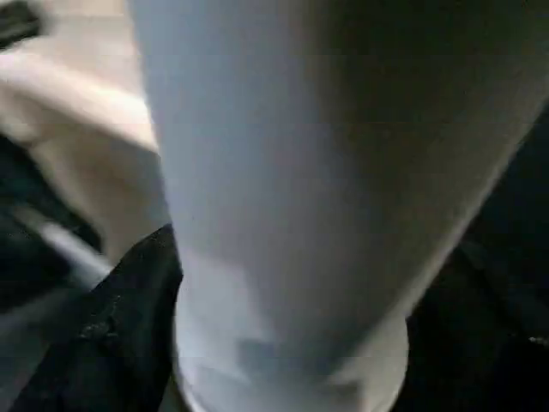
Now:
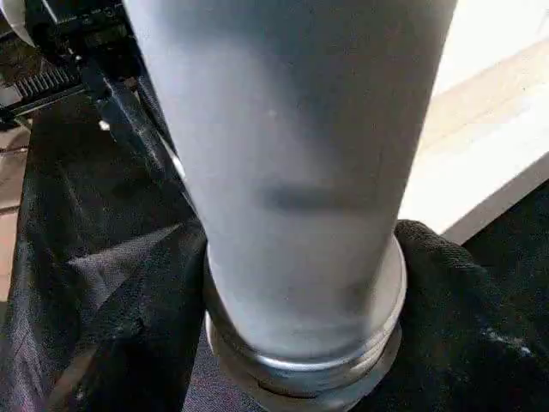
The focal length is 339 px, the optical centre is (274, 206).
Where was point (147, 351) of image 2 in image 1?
on the gripper
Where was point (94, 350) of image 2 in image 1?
on the gripper
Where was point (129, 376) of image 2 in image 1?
on the gripper
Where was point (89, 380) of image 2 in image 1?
on the gripper
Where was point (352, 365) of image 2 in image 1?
out of view
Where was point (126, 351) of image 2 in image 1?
on the gripper
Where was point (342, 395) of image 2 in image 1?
out of view
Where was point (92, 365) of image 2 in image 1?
on the gripper
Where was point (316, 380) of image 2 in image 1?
out of view
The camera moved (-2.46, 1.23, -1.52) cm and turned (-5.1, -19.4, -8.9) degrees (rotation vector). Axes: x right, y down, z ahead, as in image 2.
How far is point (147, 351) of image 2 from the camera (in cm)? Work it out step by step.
In image 1: it moves with the camera, so can't triangulate
Estimated depth ~ 6.2 cm
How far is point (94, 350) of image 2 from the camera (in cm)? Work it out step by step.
In image 1: it moves with the camera, so can't triangulate
Estimated depth ~ 5.8 cm
